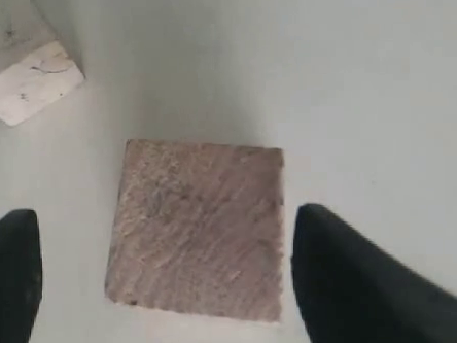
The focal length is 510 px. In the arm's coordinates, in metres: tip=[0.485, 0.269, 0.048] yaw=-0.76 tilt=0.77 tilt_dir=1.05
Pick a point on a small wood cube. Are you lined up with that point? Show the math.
Small wood cube: at (14, 66)
Spot straight below the gripper: (185, 257)
Offset right in the picture ~ -0.071 m
Offset up in the picture ~ 0.076 m
Picture right, in the arm's axes = (cos(yaw), sin(yaw)) = (cos(-0.76), sin(-0.76)) = (0.725, -0.689)
Picture up, in the arm's axes = (-sin(yaw), cos(yaw)) = (0.689, 0.725)
Move = offset right * picture right + offset up * picture up = -0.071 * (0.725, -0.689) + 0.076 * (0.689, 0.725) = (0.001, 0.104) m
New position = tip + move = (0.485, 0.269) + (0.001, 0.104) = (0.486, 0.373) m
Distance to move = sqrt(0.001**2 + 0.104**2) = 0.104 m
Lined up (within 0.02 m)? 0.104 >= 0.02, so no
